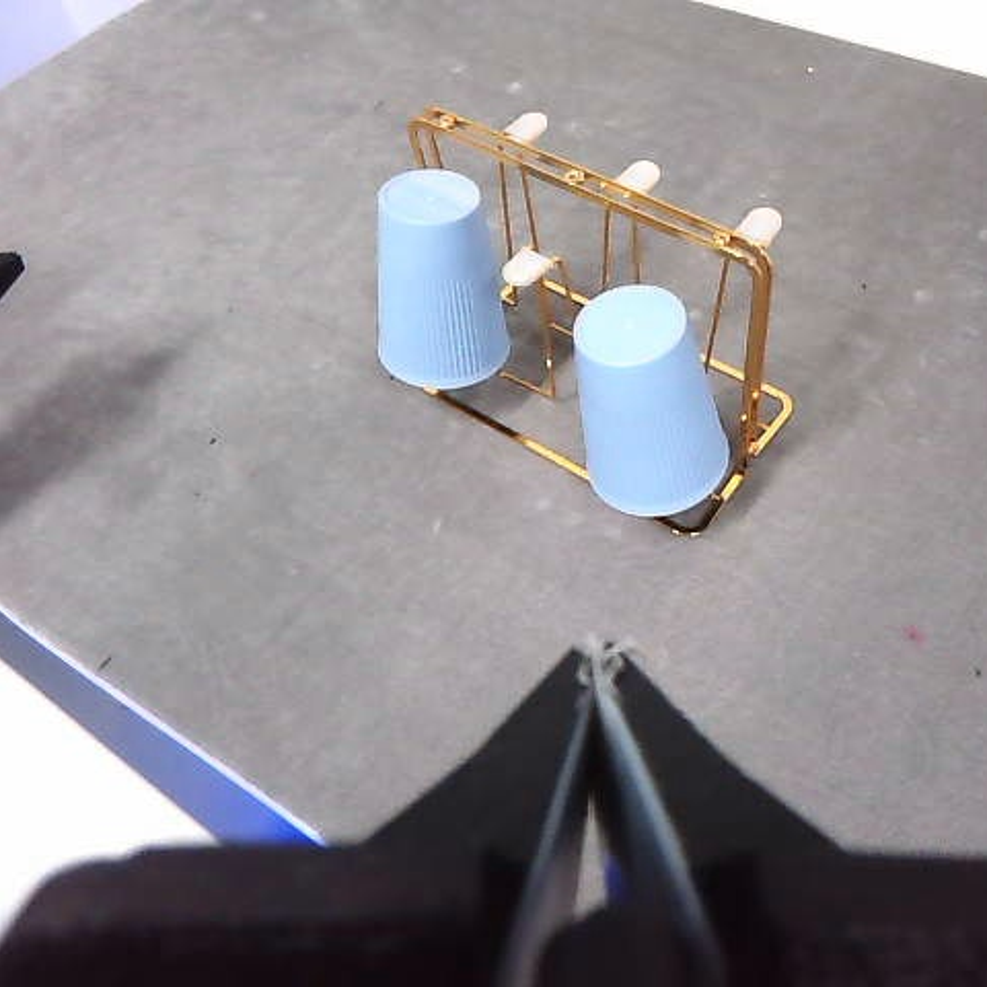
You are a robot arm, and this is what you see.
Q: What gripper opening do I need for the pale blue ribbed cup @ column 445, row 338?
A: Somewhere near 64 mm.
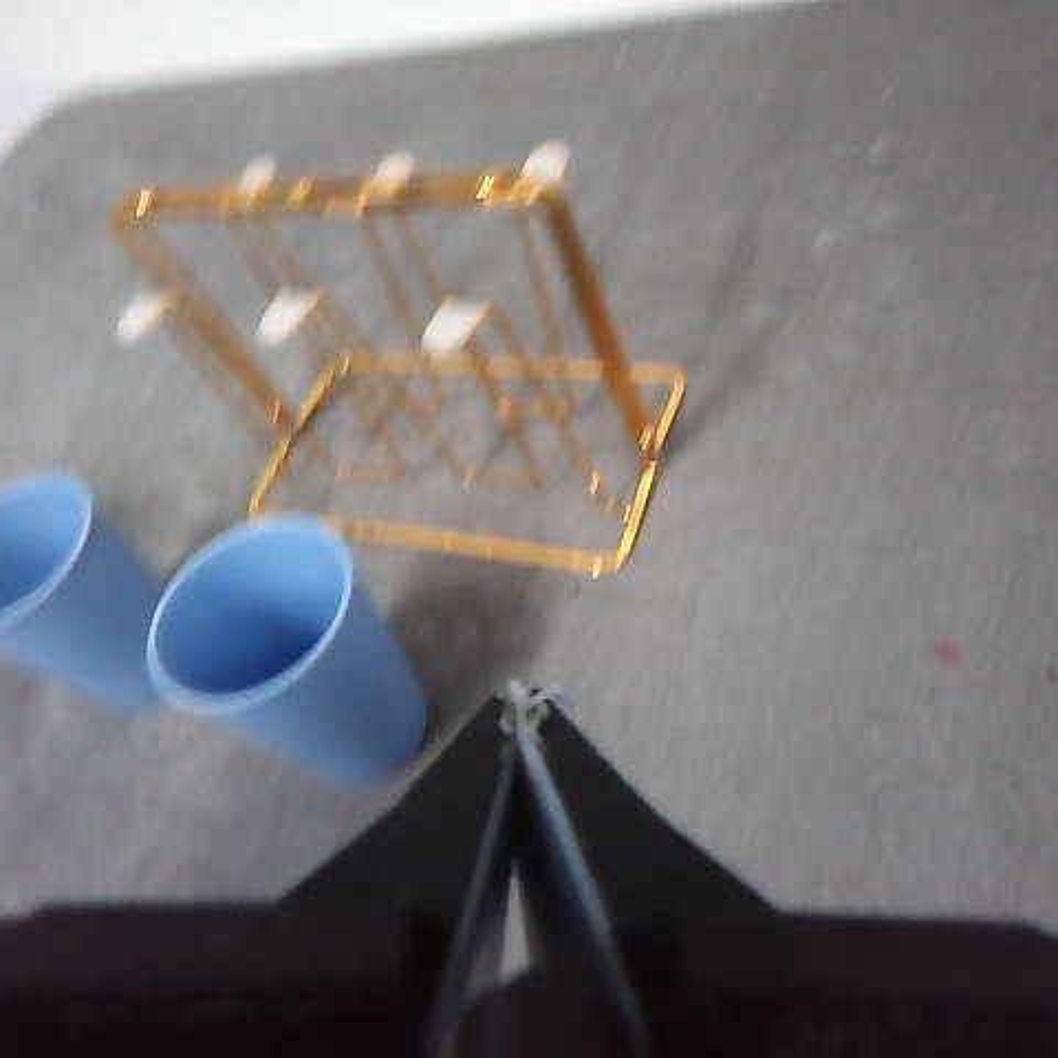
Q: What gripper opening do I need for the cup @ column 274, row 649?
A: Somewhere near 78 mm.
